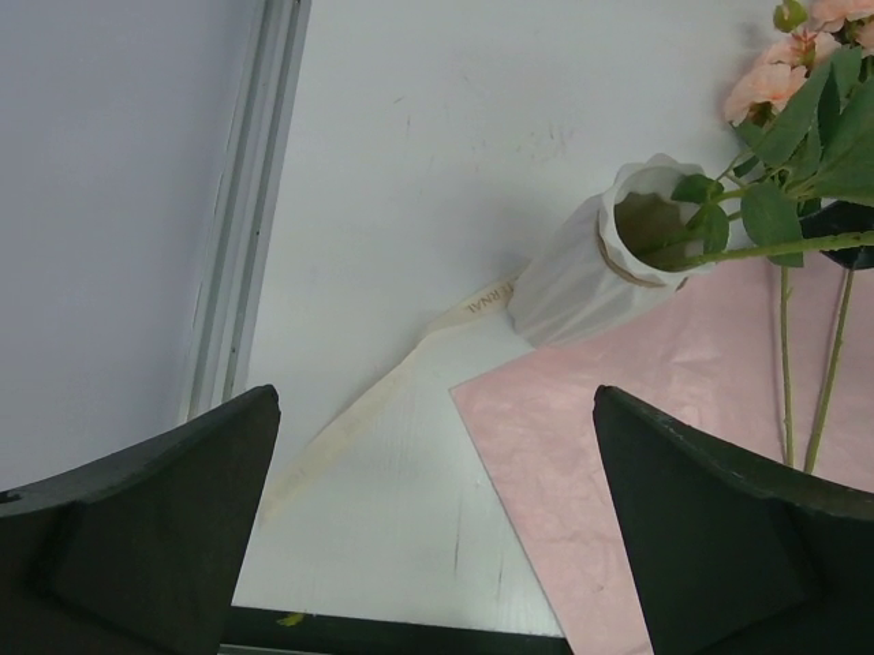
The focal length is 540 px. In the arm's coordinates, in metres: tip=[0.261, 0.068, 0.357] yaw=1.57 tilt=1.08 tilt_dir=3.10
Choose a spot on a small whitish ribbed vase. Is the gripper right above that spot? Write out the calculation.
Small whitish ribbed vase: at (583, 287)
Where the gripper would land: (413, 428)
Gap right in the picture: about 0.099 m
Gap up in the picture: about 0.079 m
Picture right, in the arm's axes = (cos(yaw), sin(yaw)) = (cos(1.57), sin(1.57)) = (0.001, 1.000)
Picture up, in the arm's axes = (-sin(yaw), cos(yaw)) = (-1.000, 0.001)
Move = gap right * picture right + gap up * picture up = 0.099 * (0.001, 1.000) + 0.079 * (-1.000, 0.001) = (-0.079, 0.099) m
Goal = tip + move = (0.261, 0.068) + (-0.079, 0.099) = (0.182, 0.167) m
Distance to move = sqrt((-0.079)^2 + 0.099^2) = 0.127 m
Lined up (within 0.02 m)? 0.127 >= 0.02, so no
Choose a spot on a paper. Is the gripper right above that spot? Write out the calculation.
Paper: at (699, 358)
Where the gripper would land: (413, 428)
Gap right in the picture: about 0.272 m
Gap up in the picture: about 0.065 m
Picture right, in the arm's axes = (cos(yaw), sin(yaw)) = (cos(1.57), sin(1.57)) = (0.001, 1.000)
Picture up, in the arm's axes = (-sin(yaw), cos(yaw)) = (-1.000, 0.001)
Move = gap right * picture right + gap up * picture up = 0.272 * (0.001, 1.000) + 0.065 * (-1.000, 0.001) = (-0.065, 0.272) m
Goal = tip + move = (0.261, 0.068) + (-0.065, 0.272) = (0.196, 0.340) m
Distance to move = sqrt((-0.065)^2 + 0.272^2) = 0.280 m
Lined up (within 0.02 m)? 0.280 >= 0.02, so no
